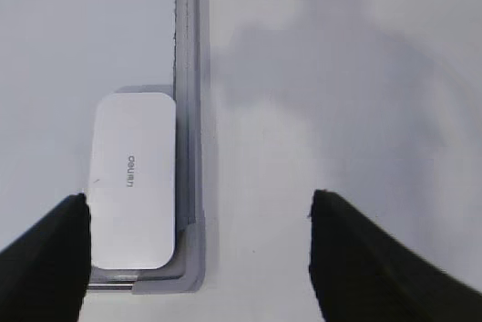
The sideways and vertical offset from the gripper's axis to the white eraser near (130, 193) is 4.4 cm to the left and 9.7 cm down.
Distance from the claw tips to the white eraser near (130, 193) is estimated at 19.6 cm.
